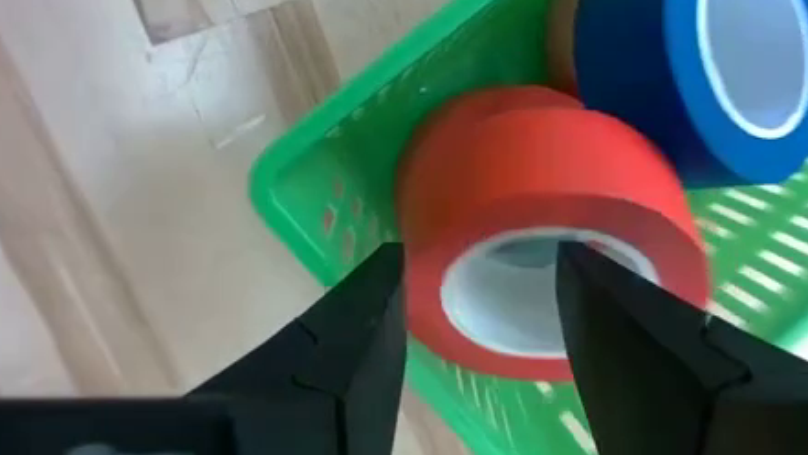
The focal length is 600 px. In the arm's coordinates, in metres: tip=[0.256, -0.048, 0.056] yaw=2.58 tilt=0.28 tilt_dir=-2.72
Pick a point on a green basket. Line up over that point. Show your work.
Green basket: pixel (805, 233)
Going straight down, the gripper lands at: (437, 209)
Gap right in the image ≈ 0.114 m
Gap up in the image ≈ -0.009 m
Image right, in the arm's axes = (cos(yaw), sin(yaw)) = (cos(2.58), sin(2.58)) = (-0.846, 0.533)
Image up, in the arm's axes = (-sin(yaw), cos(yaw)) = (-0.533, -0.846)
Move = gap right * image right + gap up * image up = 0.114 * (-0.846, 0.533) + (-0.009) * (-0.533, -0.846) = (-0.092, 0.068) m
Goal = tip + move = (0.256, -0.048) + (-0.092, 0.068) = (0.164, 0.020) m
Distance to move = sqrt((-0.092)^2 + 0.068^2) = 0.114 m
Already lined up (within 0.02 m)? 0.114 >= 0.02, so no
